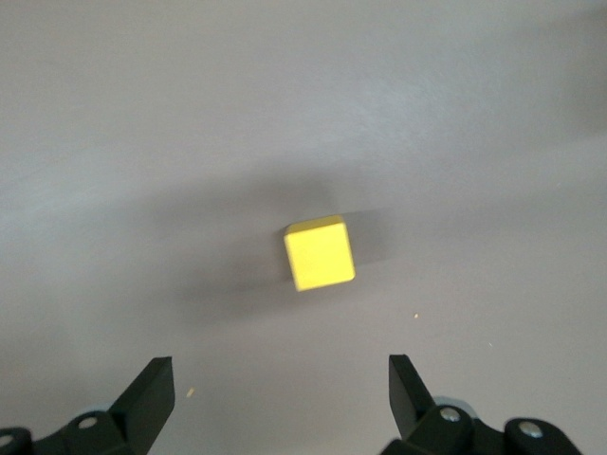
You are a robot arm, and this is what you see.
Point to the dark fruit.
This image doesn't seem to have a dark fruit in it.

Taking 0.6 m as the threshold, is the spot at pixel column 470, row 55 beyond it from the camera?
Nope.

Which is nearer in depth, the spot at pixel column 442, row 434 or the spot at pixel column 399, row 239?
The spot at pixel column 442, row 434.

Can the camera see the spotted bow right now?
Nope.

